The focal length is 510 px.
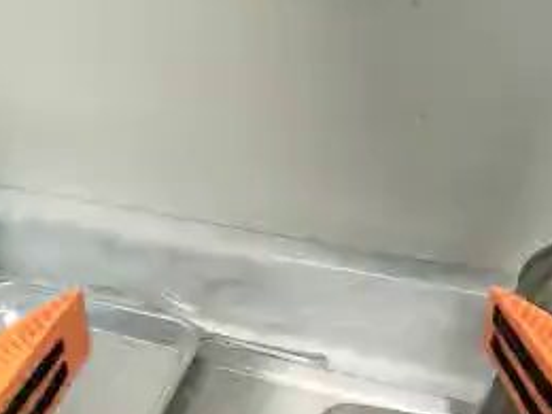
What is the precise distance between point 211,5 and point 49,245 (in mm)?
292

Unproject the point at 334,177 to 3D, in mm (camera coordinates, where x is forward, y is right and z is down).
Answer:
(403, 47, -23)

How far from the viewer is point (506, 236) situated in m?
0.39

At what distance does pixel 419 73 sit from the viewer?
0.34 m

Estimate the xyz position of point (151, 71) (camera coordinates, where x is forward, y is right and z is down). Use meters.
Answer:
(0.396, -0.097, -0.107)

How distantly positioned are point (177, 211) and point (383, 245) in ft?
0.62

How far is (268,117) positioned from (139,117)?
0.374 feet

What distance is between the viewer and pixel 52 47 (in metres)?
0.41

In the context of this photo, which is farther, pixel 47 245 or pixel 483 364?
pixel 47 245

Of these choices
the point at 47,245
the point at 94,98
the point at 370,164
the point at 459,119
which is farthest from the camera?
the point at 47,245

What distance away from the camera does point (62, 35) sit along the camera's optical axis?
15.75 inches

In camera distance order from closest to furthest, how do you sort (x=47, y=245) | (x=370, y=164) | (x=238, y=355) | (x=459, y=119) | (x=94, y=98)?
(x=459, y=119) → (x=370, y=164) → (x=94, y=98) → (x=238, y=355) → (x=47, y=245)

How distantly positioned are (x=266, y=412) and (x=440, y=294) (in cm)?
17.1

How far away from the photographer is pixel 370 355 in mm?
454

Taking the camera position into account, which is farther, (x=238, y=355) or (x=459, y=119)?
(x=238, y=355)

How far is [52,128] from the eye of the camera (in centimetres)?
45.6

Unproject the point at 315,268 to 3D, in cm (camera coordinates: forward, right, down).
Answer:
(42.9, 3.4, 5.2)

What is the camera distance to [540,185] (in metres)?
0.36

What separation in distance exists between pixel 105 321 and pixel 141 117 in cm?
19.9

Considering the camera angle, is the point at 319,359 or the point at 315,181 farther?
the point at 319,359

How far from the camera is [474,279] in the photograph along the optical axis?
40.7 centimetres

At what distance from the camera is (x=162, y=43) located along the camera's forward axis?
38.0 centimetres

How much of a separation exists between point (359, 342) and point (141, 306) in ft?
0.68
